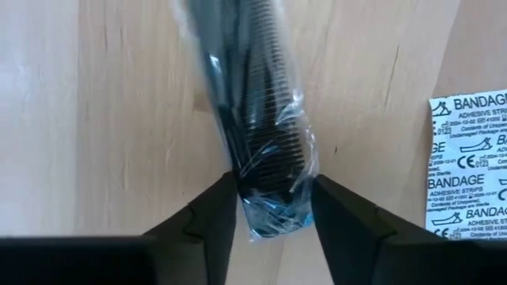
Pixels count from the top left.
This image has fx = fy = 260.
From the gripper's fingertips, what is the position of the white bandage packet, in mm? Axes: x forward, y right, z down.
[-2, 80, -11]

Could you work out the 3D offset from the gripper's fingertips to the dark comb? Three numbers please, in mm, along the camera axes: x forward, y right, z down.
[-13, -6, -21]

